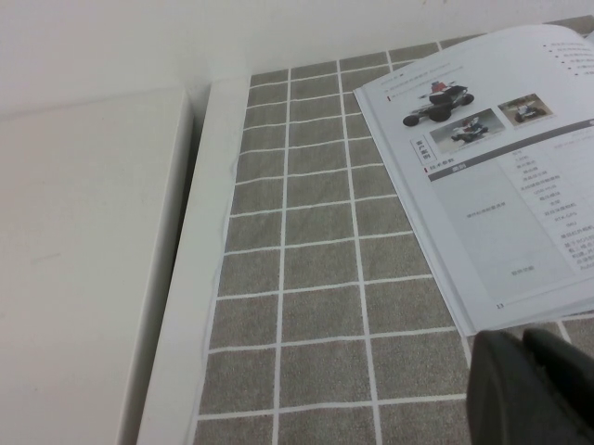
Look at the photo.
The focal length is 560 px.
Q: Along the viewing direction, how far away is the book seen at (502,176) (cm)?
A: The camera sees the book seen at (502,176) at a depth of 37.9 cm.
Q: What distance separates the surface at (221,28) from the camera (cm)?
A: From the viewpoint of this photo, the surface at (221,28) is 53.7 cm away.
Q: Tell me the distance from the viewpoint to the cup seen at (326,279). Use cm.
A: I'd need a view that shows the cup, and this one doesn't.
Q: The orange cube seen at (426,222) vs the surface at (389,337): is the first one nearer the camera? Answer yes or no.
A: This photo doesn't show any orange cube.
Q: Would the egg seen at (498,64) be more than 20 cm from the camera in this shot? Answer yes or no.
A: I'd need a view that shows the egg, and this one doesn't.
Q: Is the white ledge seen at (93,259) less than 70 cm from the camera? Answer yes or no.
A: Yes.
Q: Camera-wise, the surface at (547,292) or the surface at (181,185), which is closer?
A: Comparing the surface at (547,292) and the surface at (181,185), the smaller distance from the camera belongs to the surface at (547,292).
